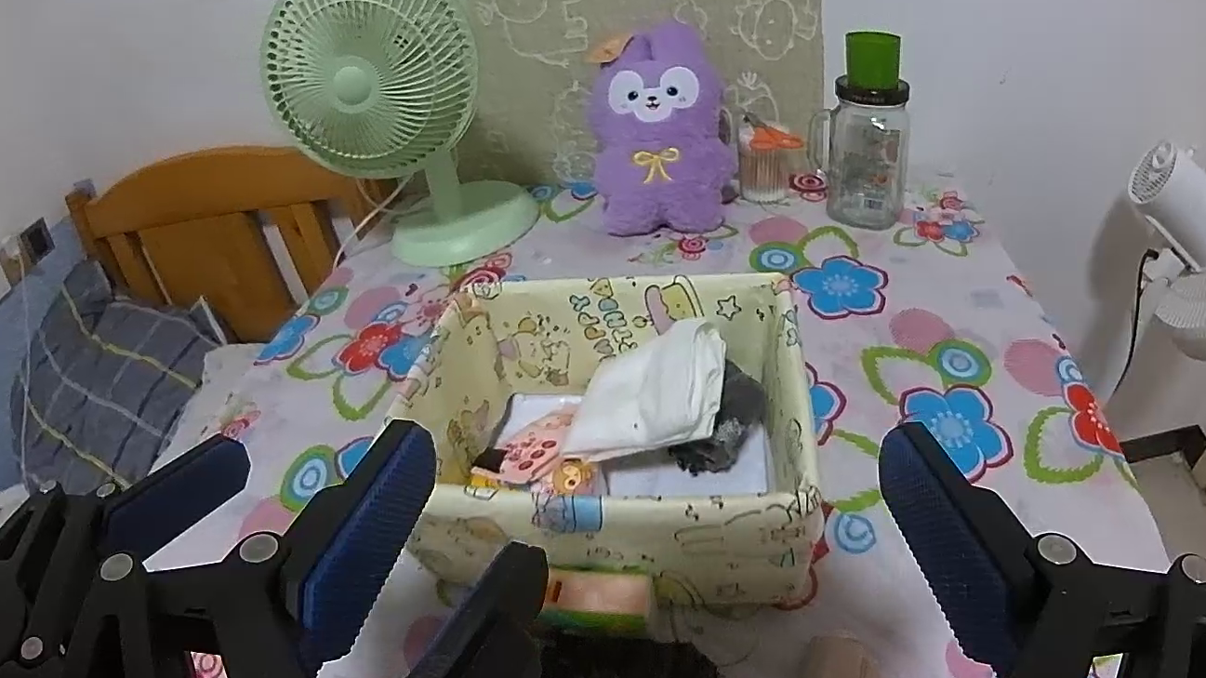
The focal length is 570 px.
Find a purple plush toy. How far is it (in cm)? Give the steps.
Pixel: (668, 166)
Opposite edges: (594, 133), (718, 124)
Size in pixels = √((718 - 594)² + (133 - 124)²) = 124 px
Real size ≈ 12.5 cm
Distance = focal length · real size / size in pixels = 570 · 12.5 / 124 = 57.5 cm
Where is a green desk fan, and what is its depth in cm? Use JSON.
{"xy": [368, 44], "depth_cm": 40.3}
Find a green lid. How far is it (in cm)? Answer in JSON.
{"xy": [869, 48], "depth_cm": 45.7}
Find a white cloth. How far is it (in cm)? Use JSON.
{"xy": [652, 396], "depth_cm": 28.3}
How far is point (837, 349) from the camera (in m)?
0.40
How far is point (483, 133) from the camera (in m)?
0.68
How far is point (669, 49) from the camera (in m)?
0.57
